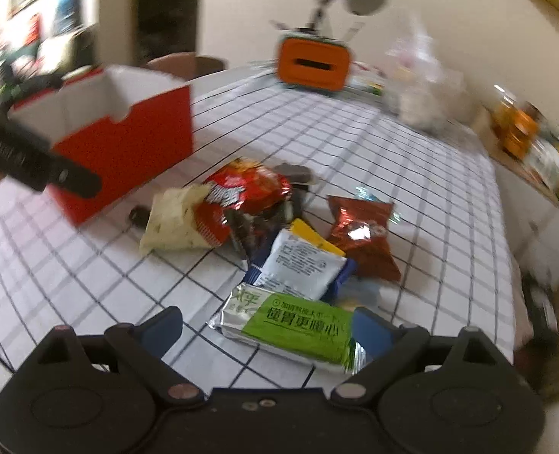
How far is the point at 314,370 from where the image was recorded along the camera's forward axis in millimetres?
204

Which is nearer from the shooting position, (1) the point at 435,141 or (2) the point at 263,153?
(2) the point at 263,153

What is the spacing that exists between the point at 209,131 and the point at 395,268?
0.36 m

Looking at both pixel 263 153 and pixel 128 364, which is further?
pixel 263 153

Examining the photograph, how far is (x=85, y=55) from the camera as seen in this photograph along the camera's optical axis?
1.35 meters

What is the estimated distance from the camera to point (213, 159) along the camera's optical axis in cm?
38.8

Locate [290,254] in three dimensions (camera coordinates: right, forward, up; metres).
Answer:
(0.010, 0.237, -0.023)

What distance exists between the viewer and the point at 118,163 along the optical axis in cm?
28.3

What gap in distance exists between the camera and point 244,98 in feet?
1.88

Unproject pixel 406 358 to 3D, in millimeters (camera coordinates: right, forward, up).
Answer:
(36, 67, -36)

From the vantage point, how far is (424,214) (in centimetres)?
37.3

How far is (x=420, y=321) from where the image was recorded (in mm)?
248

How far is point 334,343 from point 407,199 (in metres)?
0.28

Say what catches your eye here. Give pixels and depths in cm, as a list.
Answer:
- green packet (293, 323): 19.8 cm

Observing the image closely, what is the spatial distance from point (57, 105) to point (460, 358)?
23.47 inches

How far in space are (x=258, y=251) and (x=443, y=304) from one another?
0.21 metres

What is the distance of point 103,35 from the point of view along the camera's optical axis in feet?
4.51

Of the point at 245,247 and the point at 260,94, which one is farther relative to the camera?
the point at 260,94
